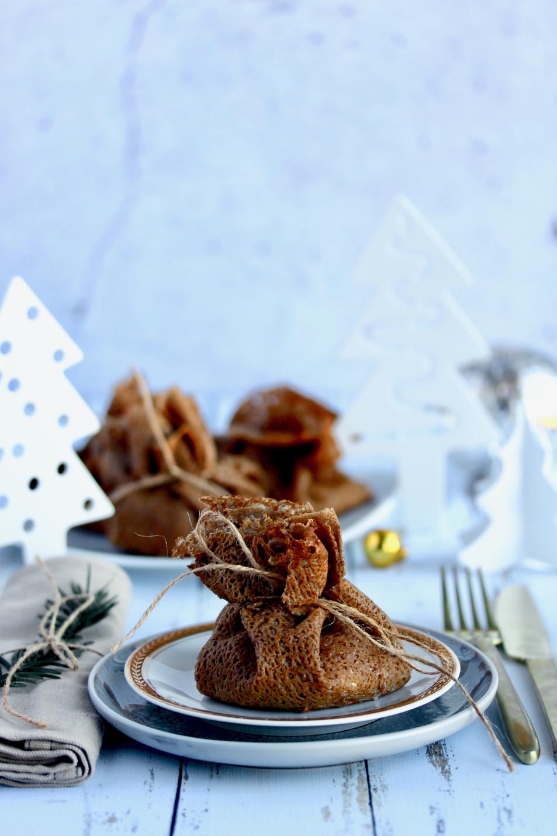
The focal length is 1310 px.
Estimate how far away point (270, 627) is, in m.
0.659
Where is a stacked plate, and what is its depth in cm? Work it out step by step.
Location: (273, 735)
Edge pixels: (95, 705), (483, 708)
Size in pixels = sqrt((483 - 95)**2 + (708 - 705)**2) = 388 px
Physical size ~ 19.0 cm
Distance = focal length * physical size / size in pixels = 1310 * 19.0 / 388 = 64.1 cm
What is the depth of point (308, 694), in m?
0.641
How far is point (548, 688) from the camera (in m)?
0.716
